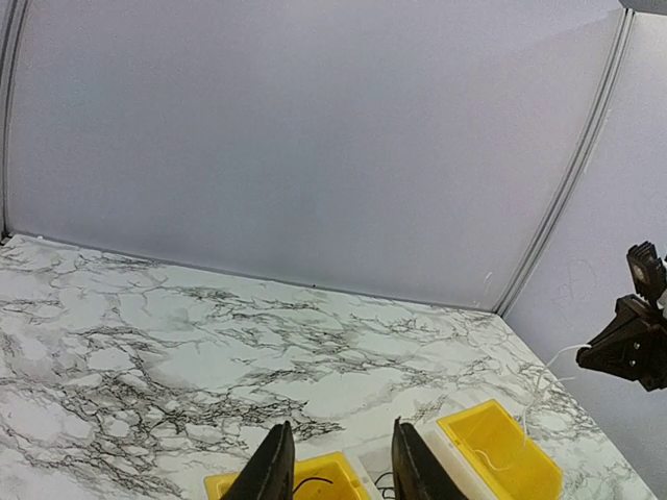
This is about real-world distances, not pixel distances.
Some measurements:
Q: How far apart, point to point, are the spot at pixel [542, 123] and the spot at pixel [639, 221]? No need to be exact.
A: 31 cm
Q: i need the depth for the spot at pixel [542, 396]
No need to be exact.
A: 58 cm
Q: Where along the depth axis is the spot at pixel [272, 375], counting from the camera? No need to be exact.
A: 43 cm
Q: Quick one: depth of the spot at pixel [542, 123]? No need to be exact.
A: 67 cm
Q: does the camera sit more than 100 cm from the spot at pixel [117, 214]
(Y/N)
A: N
